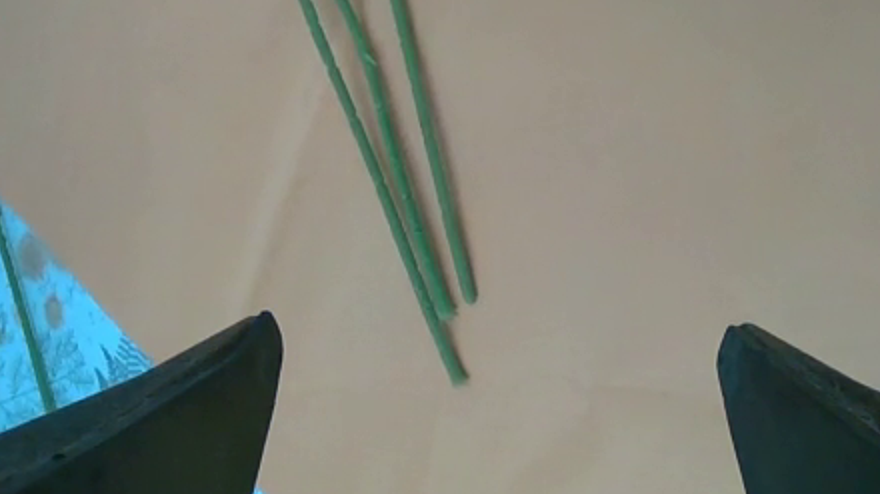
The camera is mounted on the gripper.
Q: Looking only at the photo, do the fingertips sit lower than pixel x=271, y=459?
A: no
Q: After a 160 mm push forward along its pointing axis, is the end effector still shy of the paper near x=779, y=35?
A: no
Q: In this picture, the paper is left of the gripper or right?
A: right
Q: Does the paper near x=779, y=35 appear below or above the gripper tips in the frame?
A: above
